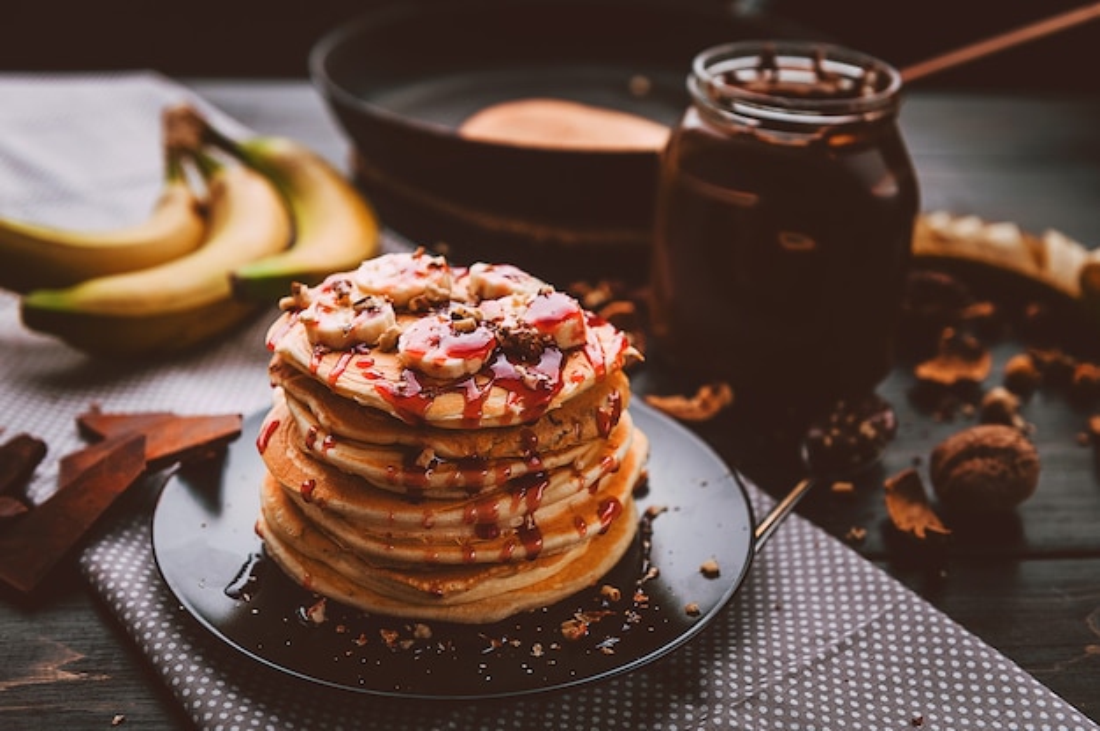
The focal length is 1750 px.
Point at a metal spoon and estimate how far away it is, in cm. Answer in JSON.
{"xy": [858, 445], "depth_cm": 66.1}
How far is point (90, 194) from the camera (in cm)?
85.8
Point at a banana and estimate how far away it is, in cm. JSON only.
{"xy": [176, 282], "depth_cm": 72.8}
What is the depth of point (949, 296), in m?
0.759
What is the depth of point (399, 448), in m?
0.545
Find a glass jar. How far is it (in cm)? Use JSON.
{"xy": [784, 222], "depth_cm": 66.1}
